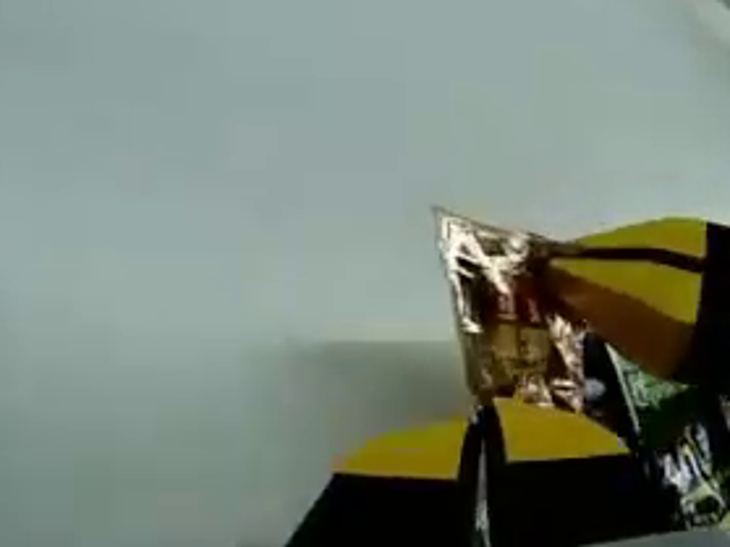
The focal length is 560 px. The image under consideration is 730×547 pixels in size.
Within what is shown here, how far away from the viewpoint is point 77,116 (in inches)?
6.29

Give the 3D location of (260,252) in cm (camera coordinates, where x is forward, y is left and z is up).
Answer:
(17.4, 3.3, 0.6)

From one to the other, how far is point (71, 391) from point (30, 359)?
1.4 cm

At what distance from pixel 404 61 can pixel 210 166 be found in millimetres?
126

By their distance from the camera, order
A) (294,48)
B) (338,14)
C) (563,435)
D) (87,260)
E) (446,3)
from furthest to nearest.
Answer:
(446,3), (338,14), (294,48), (87,260), (563,435)

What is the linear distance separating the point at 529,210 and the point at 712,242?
11.1 centimetres

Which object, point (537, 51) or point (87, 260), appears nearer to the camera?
point (87, 260)

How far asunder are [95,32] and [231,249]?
9.9 cm

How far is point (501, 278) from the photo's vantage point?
0.151m

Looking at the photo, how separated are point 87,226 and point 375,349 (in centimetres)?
9.6

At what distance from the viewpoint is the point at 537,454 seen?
0.091 metres

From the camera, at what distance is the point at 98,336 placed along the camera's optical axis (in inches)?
5.43

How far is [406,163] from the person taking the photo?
225 millimetres

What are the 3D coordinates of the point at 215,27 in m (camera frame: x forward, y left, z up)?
(0.207, 0.065, 0.097)

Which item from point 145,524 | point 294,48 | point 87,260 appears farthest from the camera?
point 294,48

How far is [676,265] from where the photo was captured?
0.146 meters

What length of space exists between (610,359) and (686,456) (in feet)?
0.210

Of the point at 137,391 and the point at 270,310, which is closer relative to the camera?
the point at 137,391

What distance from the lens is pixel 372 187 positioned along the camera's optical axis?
211 millimetres

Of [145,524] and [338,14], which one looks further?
[338,14]

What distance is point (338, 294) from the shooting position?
18.2 centimetres

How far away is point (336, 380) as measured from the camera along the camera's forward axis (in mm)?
167

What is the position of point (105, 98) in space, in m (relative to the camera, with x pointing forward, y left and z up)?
(0.168, 0.091, 0.054)
